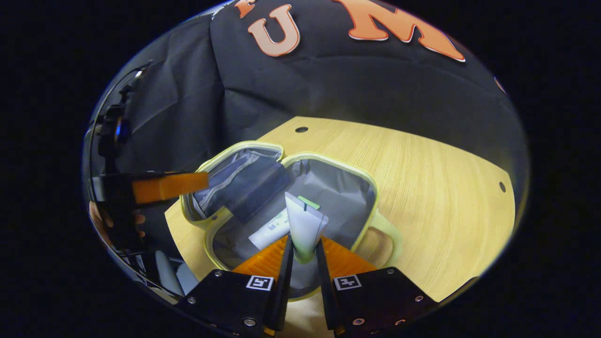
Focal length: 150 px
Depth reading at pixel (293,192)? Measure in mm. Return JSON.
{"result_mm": 330}
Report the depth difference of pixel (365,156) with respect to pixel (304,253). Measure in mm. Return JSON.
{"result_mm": 268}
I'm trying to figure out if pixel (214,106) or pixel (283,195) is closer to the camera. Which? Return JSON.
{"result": "pixel (283,195)"}
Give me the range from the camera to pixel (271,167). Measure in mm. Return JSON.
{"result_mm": 308}
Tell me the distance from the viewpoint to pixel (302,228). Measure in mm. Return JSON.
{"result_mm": 123}
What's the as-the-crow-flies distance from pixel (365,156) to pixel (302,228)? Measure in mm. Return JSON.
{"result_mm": 351}
